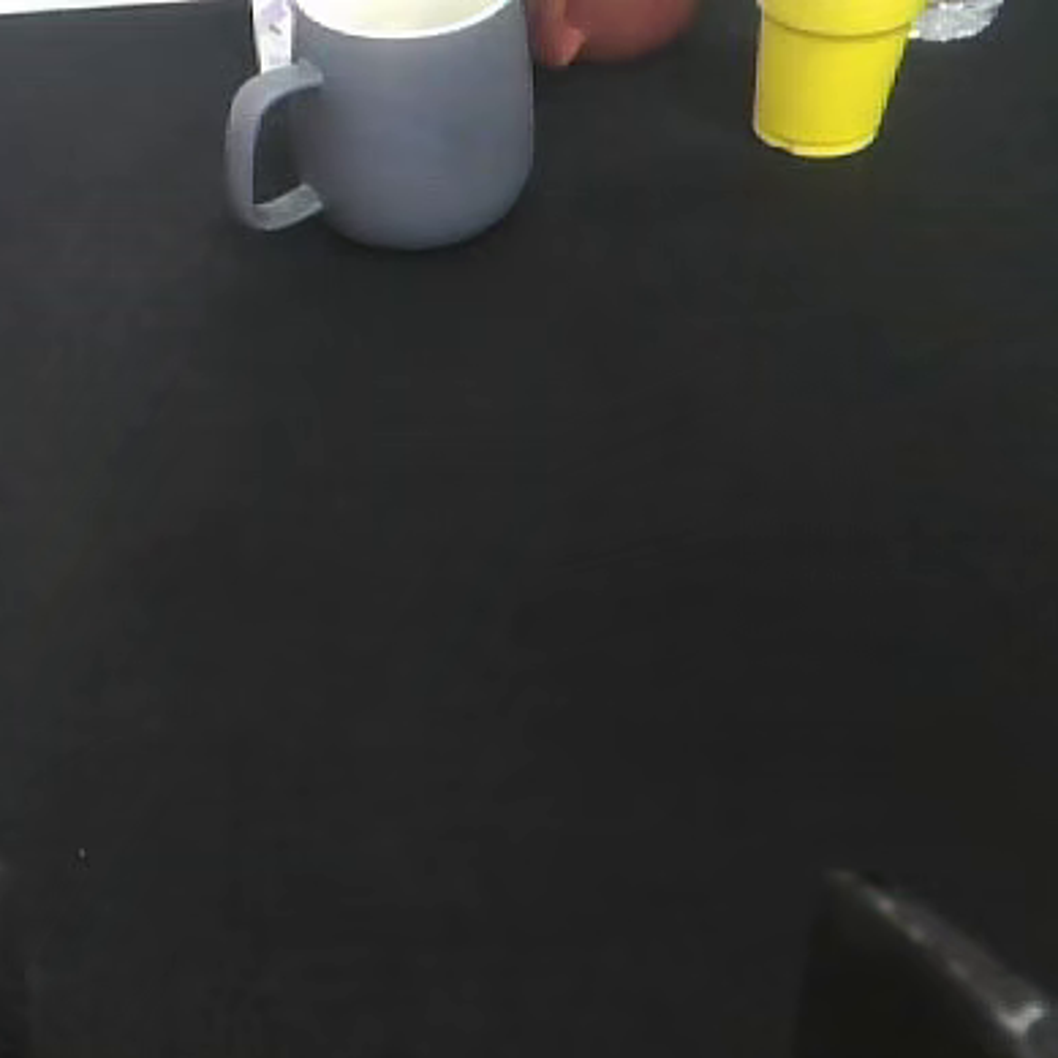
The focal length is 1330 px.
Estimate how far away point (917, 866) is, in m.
0.311
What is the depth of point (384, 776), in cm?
33.7
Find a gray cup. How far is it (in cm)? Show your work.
Location: (412, 88)
Endpoints: (227, 125), (531, 125)
Size in the image = 531 - 227 = 304 px
Real size ≈ 10.8 cm
Distance from the camera = focal length × real size / size in the image = 1330 × 10.8 / 304 = 47.3 cm
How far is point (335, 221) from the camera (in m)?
0.496
